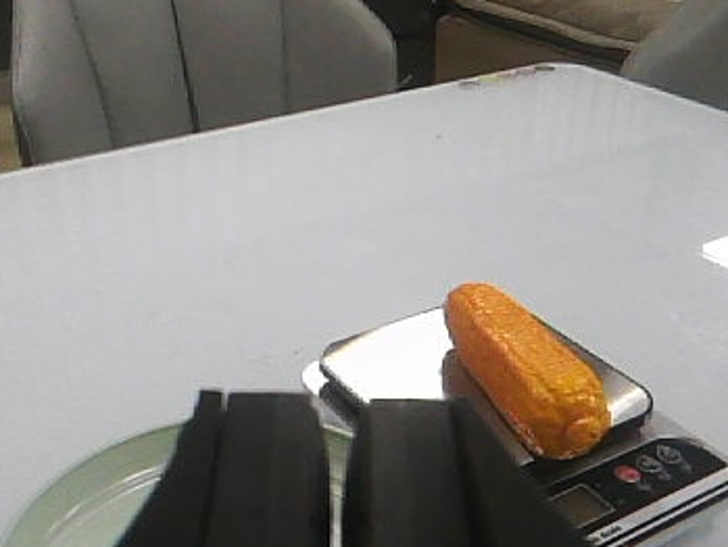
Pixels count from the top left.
Find the distance between pixel (347, 241) and the camera. -> ~0.784 m
Find the distance between pixel (699, 186) and the camera. -> ~0.883 m
Find the distance between pixel (645, 464) and the camera. -> ~0.517 m
Find the distance between pixel (138, 393) and the camera. -> ~0.604 m
Find the distance between pixel (562, 452) and the camera. -> ~0.482 m
Find the distance between pixel (434, 140) and the camera. -> ~0.980 m
From the camera's point of view, is pixel (170, 403) more than 0.9 m away? -> no
